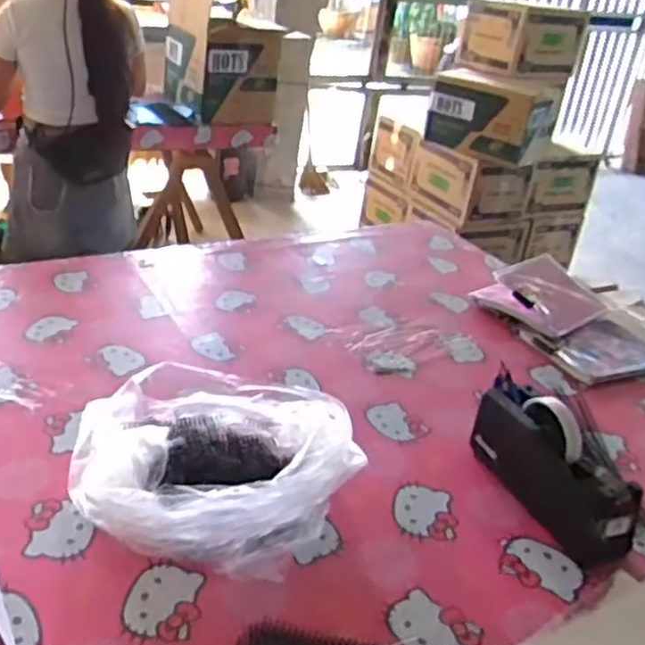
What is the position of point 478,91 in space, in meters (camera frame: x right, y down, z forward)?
(0.605, -0.905, 2.721)

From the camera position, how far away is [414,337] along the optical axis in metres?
1.217

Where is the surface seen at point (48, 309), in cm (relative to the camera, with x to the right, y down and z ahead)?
(-44.7, -2.1, 110.2)

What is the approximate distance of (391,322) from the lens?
1.235 metres

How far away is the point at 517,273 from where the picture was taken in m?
1.424

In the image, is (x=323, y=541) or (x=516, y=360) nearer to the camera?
(x=323, y=541)

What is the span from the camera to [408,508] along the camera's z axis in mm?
861

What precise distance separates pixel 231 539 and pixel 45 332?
1.649 ft

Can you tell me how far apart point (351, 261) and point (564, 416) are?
684 millimetres

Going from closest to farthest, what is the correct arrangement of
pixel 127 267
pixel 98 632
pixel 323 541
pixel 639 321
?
pixel 98 632
pixel 323 541
pixel 127 267
pixel 639 321

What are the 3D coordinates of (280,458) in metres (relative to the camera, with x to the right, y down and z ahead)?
(-0.054, 0.163, 0.881)

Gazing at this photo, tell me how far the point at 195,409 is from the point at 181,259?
1.610ft

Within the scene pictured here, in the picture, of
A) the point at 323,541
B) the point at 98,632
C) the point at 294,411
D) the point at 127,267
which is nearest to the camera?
the point at 98,632

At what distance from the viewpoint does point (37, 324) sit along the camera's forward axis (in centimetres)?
104.9

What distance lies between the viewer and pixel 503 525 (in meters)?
0.866

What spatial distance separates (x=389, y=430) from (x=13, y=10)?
1.336m

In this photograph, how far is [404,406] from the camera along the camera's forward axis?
1.035 meters

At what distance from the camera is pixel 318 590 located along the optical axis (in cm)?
73.6

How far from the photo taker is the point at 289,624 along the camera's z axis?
0.694 m

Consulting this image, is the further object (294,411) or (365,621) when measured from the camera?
(294,411)

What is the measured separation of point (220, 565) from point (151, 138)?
5.712 ft

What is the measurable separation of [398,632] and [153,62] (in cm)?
229.6
